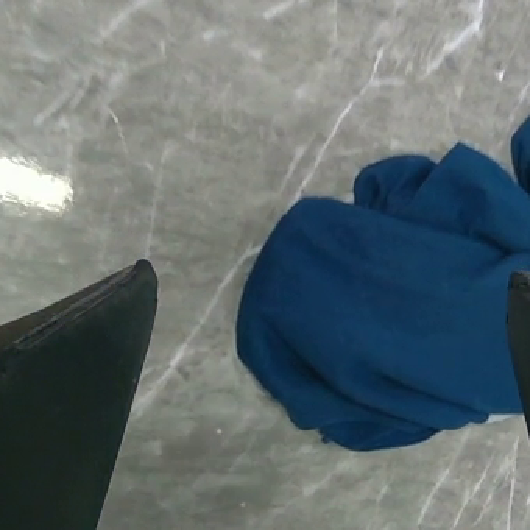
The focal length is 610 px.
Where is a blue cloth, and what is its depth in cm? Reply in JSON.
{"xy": [371, 315], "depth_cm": 35.7}
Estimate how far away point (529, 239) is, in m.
0.394
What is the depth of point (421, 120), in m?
0.436
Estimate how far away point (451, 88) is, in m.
0.453
